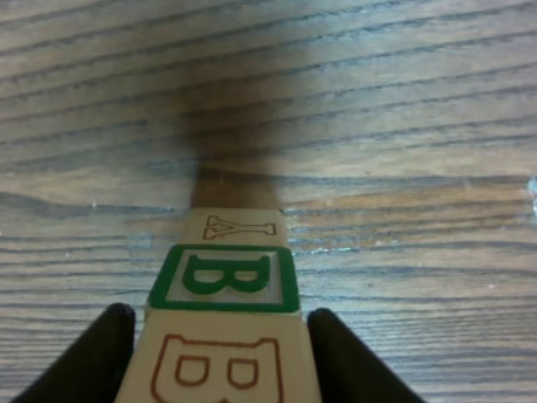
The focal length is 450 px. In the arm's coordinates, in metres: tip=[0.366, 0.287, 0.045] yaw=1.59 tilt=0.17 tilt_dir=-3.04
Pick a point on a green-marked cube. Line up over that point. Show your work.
Green-marked cube: pixel (214, 277)
Spot straight below the gripper: (235, 236)
Gap right in the image ≈ -0.004 m
Gap up in the image ≈ 0.010 m, after correcting for the viewing angle (in raw pixels, the point is below the landing spot)
Image right, in the arm's axes = (cos(yaw), sin(yaw)) = (cos(1.59), sin(1.59)) = (-0.019, 1.000)
Image up, in the arm's axes = (-sin(yaw), cos(yaw)) = (-1.000, -0.019)
Move = gap right · image right + gap up · image up = -0.004 · (-0.019, 1.000) + 0.010 · (-1.000, -0.019) = (-0.010, -0.004) m
Target = tip + move = (0.366, 0.287) + (-0.010, -0.004) = (0.356, 0.283) m
Distance to move = √((-0.010)² + (-0.004)²) = 0.011 m
Lined up to begin with (within 0.02 m)? 0.011 < 0.02, so yes
